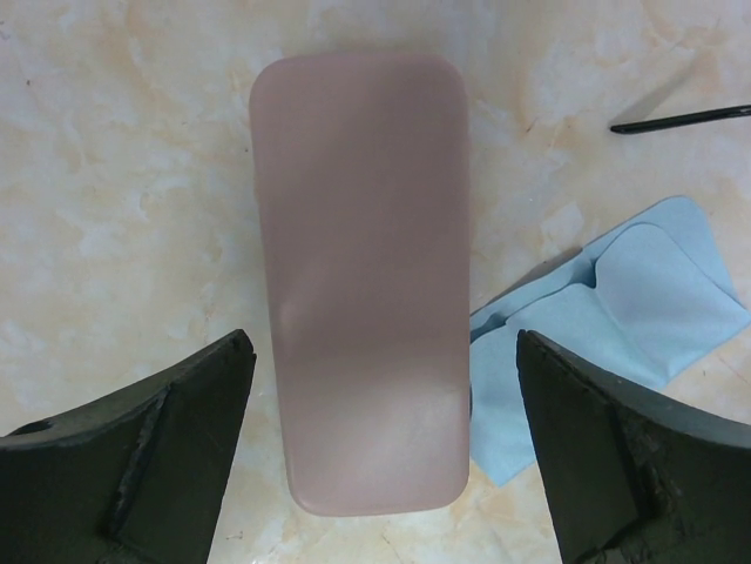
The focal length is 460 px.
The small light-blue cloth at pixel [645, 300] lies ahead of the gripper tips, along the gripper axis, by 32mm.
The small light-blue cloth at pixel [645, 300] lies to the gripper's right.
